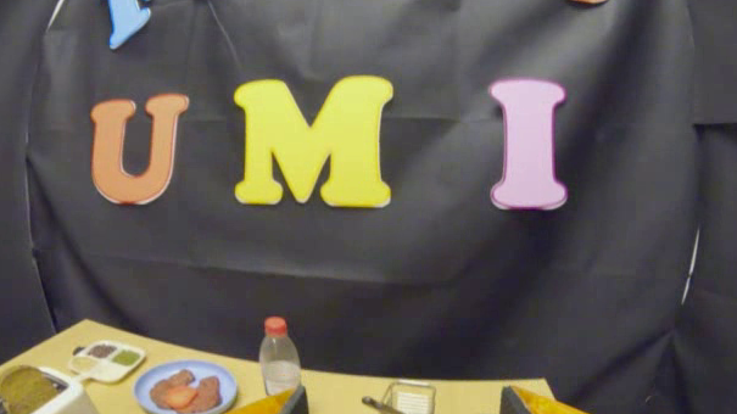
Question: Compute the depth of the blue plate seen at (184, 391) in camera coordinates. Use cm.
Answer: About 57.5 cm.

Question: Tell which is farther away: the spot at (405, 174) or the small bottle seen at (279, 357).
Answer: The spot at (405, 174).

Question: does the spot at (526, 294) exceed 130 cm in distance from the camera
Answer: No.

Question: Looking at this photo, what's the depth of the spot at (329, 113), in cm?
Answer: About 81.3 cm.

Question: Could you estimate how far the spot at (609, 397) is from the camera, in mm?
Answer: About 721 mm.

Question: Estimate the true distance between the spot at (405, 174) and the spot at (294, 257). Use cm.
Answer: About 31.9 cm.

